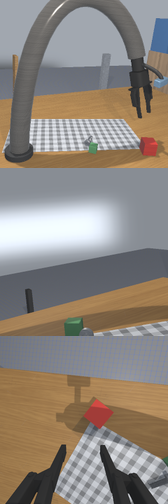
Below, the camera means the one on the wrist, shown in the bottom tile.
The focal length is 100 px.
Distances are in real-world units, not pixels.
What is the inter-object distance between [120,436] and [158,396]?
12.7 cm

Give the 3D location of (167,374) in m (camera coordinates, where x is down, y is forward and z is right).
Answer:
(-0.417, 0.898, 0.772)

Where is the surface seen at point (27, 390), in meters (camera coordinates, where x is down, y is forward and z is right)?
(-0.086, 0.284, -0.166)

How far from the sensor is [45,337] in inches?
42.07

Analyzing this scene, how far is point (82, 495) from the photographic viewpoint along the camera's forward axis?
10.81 inches

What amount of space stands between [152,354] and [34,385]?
3.682 feet

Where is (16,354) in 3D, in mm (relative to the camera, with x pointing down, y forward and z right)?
(-776, 1140, -798)

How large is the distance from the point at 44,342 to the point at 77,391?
120.5 centimetres

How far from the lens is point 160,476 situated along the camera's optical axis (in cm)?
23.7

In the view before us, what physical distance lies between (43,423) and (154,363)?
44.70 inches

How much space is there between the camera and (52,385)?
0.27 meters

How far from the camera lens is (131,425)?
0.794 feet

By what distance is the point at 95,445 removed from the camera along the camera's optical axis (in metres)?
0.26

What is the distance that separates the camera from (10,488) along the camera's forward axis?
317mm

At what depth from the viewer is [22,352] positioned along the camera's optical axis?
44.37 inches

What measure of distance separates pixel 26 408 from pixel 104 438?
240mm

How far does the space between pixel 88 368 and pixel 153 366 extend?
23.91 inches

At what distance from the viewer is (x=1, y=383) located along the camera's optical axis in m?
0.30

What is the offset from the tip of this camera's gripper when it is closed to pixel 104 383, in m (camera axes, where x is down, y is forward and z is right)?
(-0.135, 0.108, 0.053)
